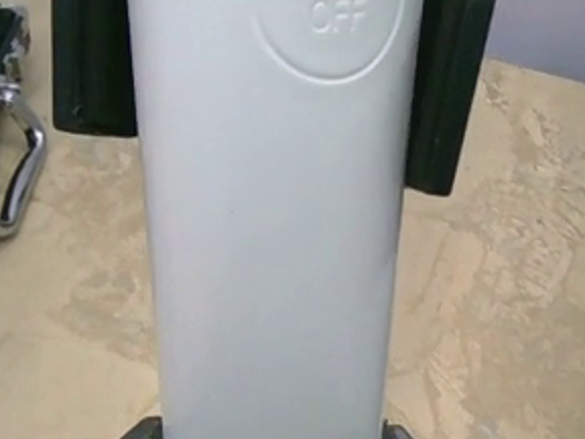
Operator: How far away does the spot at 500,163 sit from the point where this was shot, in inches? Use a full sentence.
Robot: From the viewpoint of this photo, the spot at 500,163 is 23.2in away.
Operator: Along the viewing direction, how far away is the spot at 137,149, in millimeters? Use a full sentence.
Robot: The spot at 137,149 sits 549mm from the camera.
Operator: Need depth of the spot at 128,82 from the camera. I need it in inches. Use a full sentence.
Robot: The spot at 128,82 lies at roughly 4.5in from the camera.
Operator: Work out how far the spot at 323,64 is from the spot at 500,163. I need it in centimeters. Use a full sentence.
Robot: The real-world distance between the spot at 323,64 and the spot at 500,163 is approximately 51.2cm.
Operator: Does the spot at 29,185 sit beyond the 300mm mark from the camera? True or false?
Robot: true
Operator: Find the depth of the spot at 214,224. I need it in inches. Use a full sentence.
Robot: Looking through the camera, the spot at 214,224 is about 4.1in away.
